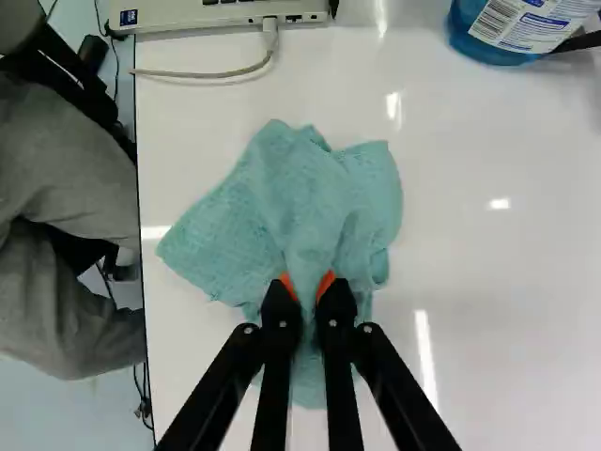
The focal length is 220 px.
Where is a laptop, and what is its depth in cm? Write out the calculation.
Pixel: (130, 16)
Opposite edges: (109, 17), (327, 17)
Apparent size = 327 − 109 = 218 px
True size ≈ 21.7 cm
Distance from the camera = focal length × true size / apparent size = 220 × 21.7 / 218 = 21.9 cm
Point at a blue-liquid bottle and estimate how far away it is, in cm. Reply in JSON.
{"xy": [495, 32], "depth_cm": 19.4}
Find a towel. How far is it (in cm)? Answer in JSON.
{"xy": [303, 209], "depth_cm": 15.2}
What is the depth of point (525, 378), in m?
0.200
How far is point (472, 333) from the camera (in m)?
0.203
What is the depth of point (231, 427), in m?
0.191
